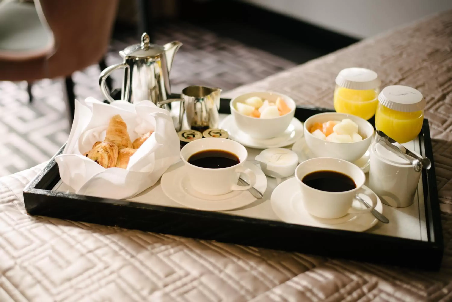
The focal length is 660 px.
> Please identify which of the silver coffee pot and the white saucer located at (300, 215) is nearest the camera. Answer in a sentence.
It's the white saucer.
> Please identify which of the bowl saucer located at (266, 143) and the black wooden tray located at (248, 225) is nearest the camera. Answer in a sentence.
It's the black wooden tray.
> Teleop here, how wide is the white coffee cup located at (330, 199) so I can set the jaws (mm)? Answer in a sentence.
I'd put it at 85 mm.
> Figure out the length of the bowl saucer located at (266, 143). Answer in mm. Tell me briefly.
close to 141 mm
